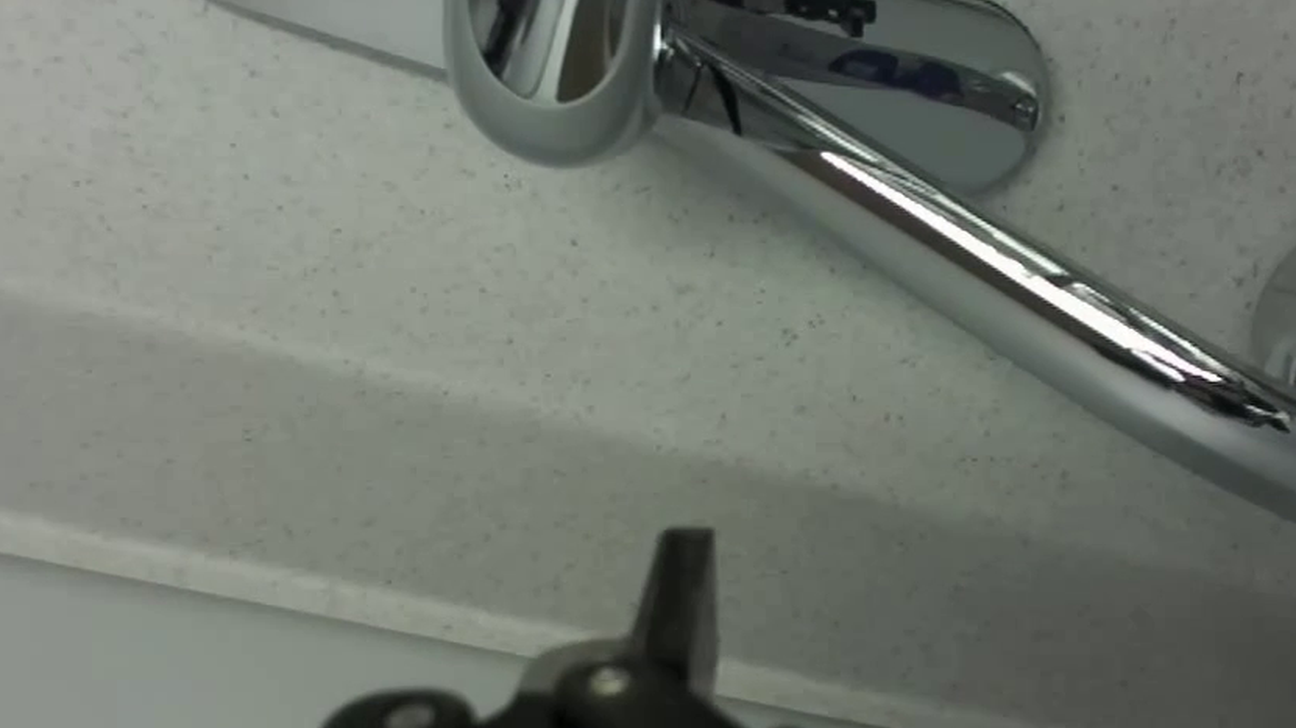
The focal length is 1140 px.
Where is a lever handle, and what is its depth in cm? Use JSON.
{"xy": [559, 116], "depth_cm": 22.2}
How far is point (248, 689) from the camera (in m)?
0.274
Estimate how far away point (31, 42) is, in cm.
31.2
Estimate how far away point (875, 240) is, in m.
0.254
